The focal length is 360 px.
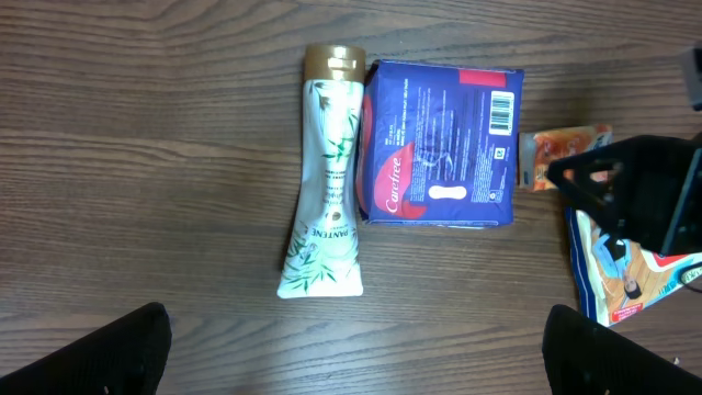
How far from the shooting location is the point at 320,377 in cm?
34.9

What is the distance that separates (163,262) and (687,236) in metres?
0.38

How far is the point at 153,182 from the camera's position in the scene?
30.7cm

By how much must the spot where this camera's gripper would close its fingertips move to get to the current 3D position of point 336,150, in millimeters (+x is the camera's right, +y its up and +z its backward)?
(-11, 70, -174)

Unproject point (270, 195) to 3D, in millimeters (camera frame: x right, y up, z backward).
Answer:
(-73, 3, -318)

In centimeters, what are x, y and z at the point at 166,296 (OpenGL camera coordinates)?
(-16.9, -8.9, -32.3)

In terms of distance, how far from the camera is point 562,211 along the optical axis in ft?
1.13

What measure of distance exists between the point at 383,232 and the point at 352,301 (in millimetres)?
73

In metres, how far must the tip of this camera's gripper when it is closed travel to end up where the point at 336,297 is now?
0.25

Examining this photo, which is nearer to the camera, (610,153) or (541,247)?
(610,153)

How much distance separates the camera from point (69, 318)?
0.32 meters

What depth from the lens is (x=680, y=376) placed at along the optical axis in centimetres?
6.0

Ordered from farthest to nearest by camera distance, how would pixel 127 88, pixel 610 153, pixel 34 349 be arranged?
pixel 34 349 > pixel 127 88 > pixel 610 153

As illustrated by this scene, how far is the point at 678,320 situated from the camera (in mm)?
377

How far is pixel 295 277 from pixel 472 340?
0.635 ft

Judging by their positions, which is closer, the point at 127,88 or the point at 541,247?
the point at 127,88

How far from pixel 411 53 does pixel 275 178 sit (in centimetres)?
16.2

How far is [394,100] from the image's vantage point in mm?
260

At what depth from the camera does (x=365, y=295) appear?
341 millimetres

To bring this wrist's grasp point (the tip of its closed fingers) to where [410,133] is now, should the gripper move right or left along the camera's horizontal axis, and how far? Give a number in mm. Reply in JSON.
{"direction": "right", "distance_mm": 45}

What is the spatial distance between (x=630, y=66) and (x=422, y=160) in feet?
0.78

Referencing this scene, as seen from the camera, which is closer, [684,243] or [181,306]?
[684,243]

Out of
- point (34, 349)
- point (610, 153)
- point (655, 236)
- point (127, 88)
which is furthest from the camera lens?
point (34, 349)

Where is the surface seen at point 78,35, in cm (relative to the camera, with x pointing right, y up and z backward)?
(-22.1, 13.2, -28.5)

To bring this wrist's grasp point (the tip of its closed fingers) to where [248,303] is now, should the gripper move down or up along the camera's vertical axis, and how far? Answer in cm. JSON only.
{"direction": "down", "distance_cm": 6.4}

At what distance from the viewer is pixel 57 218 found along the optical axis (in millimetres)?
304

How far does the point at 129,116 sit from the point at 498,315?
0.39m
